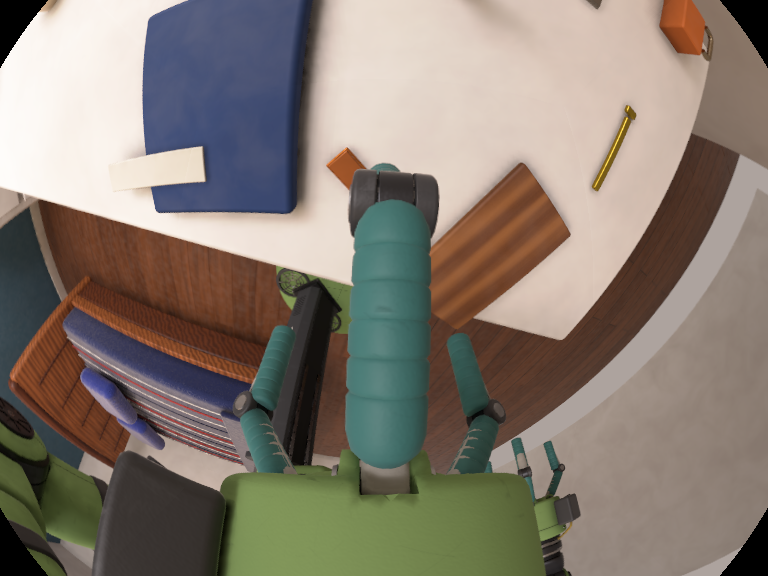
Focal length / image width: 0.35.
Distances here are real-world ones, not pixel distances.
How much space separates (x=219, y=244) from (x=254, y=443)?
30.4 cm

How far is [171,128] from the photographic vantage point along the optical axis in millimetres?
185

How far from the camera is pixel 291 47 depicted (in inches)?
6.16

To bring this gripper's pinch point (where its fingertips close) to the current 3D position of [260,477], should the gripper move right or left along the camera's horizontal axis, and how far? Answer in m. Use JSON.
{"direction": "left", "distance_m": 0.017}

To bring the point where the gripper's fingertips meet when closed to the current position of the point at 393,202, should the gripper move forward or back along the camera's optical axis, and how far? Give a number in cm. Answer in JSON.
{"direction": "back", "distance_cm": 8.8}

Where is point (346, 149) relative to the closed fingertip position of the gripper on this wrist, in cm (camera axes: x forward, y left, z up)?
(11.1, 3.3, 14.4)

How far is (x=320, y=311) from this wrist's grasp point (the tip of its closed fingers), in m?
0.800

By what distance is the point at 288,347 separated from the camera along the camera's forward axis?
13.2 centimetres

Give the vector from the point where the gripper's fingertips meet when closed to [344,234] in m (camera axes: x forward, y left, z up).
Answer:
(0.175, 0.042, 0.067)

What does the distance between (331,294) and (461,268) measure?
740 millimetres

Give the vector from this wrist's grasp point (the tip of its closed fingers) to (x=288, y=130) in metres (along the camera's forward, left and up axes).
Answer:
(0.076, 0.084, 0.151)

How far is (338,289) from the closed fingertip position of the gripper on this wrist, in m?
0.869

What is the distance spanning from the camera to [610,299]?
137.0 centimetres

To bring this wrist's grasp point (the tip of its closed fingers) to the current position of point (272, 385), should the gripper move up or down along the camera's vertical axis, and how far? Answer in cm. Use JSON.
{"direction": "down", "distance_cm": 4.1}

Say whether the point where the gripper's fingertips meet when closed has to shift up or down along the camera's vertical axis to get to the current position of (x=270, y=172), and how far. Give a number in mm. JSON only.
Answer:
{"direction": "up", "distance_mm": 118}

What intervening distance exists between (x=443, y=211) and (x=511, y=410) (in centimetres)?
260.6

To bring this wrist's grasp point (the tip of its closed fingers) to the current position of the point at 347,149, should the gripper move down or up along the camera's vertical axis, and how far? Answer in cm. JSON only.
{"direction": "up", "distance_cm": 14.4}

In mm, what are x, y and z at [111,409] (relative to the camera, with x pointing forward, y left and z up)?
(1033, 1942, -866)
